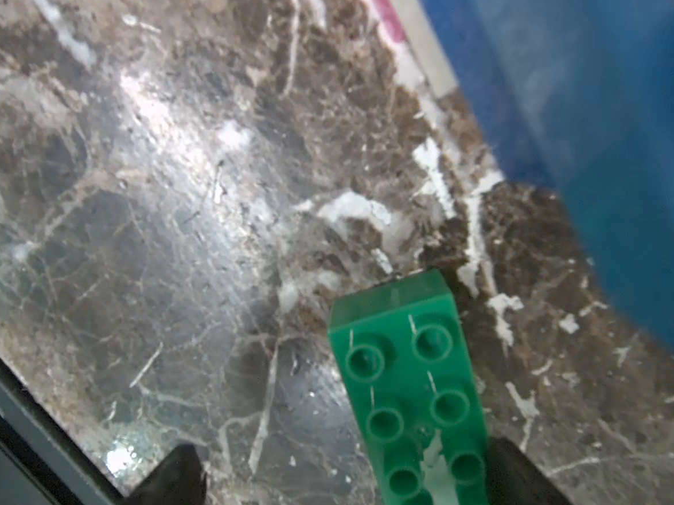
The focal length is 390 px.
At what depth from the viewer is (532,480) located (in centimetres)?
7.9

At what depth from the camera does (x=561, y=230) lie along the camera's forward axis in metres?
0.103

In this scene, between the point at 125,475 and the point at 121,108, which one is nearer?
the point at 121,108

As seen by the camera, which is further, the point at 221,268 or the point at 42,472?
the point at 42,472

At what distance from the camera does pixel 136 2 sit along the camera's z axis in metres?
0.097

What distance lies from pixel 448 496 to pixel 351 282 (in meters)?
0.058

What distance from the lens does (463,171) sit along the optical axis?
0.101 meters

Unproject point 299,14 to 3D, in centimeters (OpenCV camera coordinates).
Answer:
(-0.9, -5.5, 9.5)

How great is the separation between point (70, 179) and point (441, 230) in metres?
0.105

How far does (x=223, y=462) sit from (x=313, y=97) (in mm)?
111

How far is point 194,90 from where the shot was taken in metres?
0.101

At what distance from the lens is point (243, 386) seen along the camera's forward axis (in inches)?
4.79

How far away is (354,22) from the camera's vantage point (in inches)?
3.72

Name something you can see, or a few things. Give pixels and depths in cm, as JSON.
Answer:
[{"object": "green oblong brick", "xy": [413, 419], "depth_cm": 9.6}]

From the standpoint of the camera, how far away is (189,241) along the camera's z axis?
0.111 meters

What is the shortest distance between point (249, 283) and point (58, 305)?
0.060 meters

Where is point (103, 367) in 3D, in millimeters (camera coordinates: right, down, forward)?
(-74, 34, 124)
